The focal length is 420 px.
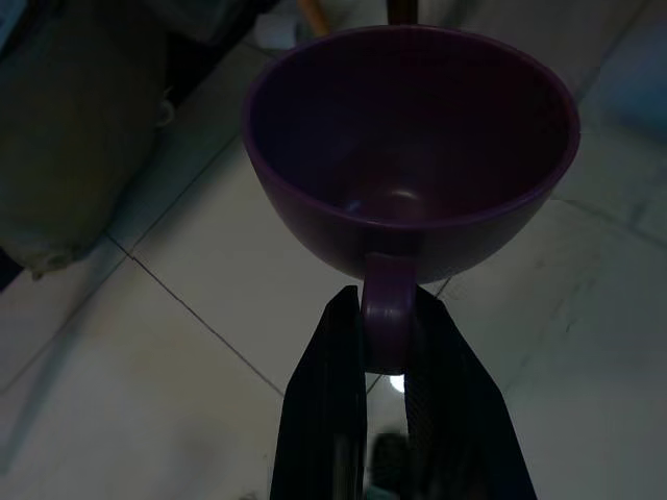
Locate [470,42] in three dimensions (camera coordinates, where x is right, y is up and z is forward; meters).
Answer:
(0.040, 0.059, 0.125)

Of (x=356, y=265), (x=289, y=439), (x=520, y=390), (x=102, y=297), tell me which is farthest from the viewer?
(x=102, y=297)

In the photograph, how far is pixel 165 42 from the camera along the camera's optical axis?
39.13 inches

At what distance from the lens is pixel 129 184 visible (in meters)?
0.983

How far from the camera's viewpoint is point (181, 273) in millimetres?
834

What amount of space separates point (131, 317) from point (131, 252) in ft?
0.488

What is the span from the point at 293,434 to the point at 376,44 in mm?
114

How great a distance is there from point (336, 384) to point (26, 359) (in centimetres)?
99.2

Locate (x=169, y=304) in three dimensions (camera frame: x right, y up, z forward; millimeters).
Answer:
(-318, -122, 824)

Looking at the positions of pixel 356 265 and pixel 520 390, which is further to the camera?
pixel 520 390

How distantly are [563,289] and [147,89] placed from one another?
2.960 feet

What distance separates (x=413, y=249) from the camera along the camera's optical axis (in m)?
0.095

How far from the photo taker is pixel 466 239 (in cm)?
9.3

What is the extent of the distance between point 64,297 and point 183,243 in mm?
275

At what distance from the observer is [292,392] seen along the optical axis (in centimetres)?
7.5

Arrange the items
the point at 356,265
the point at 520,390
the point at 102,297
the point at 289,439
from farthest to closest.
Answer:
the point at 102,297
the point at 520,390
the point at 356,265
the point at 289,439

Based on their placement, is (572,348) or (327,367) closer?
(327,367)

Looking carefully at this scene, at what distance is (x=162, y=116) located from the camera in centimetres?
102.1

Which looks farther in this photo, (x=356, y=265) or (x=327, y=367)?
(x=356, y=265)

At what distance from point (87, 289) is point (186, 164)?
337 mm

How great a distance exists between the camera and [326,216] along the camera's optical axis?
0.305 feet

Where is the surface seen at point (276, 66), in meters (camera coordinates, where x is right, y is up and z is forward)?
(-0.016, 0.049, 0.119)

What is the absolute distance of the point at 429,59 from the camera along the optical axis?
0.436 ft
